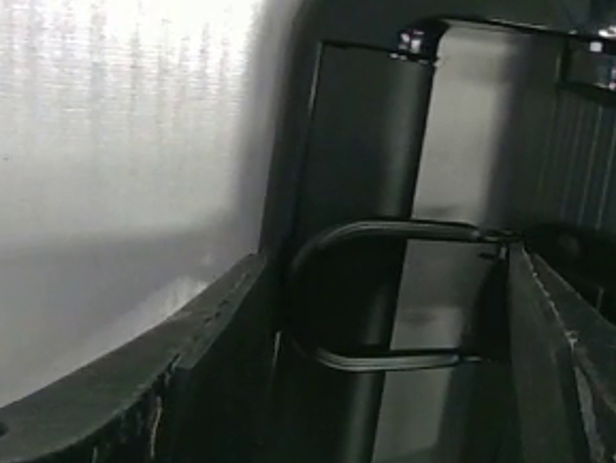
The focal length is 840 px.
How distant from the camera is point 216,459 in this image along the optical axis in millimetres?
111

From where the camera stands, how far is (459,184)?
0.186 metres

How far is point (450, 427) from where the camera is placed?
7.83 inches

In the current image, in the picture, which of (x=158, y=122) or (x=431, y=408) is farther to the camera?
(x=431, y=408)

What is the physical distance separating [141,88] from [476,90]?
0.245ft

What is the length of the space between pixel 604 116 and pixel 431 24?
4.0cm

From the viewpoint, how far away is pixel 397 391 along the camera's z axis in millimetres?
189

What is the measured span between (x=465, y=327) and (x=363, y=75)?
5.5 centimetres

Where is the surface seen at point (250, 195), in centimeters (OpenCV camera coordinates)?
(-1.0, -0.7, 16.2)

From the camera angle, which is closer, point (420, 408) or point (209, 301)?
point (209, 301)

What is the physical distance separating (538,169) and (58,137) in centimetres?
9.3

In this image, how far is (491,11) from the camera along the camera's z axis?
0.142m

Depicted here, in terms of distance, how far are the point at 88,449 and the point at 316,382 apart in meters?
0.085

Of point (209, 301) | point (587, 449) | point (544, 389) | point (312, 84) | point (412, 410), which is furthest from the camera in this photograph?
point (412, 410)

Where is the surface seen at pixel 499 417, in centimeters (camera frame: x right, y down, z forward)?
(4.1, 4.0, 17.9)

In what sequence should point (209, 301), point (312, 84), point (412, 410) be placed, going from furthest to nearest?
1. point (412, 410)
2. point (312, 84)
3. point (209, 301)

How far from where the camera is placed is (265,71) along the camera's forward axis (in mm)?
157

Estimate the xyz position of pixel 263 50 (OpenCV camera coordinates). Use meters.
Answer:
(-0.008, -0.034, 0.156)

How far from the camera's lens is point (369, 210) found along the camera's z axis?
0.151 meters

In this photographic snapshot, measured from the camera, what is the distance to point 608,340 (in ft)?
0.324

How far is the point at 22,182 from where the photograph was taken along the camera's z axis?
0.466 ft

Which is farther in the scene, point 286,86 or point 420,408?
point 420,408

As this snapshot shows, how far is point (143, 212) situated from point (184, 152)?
0.50 inches
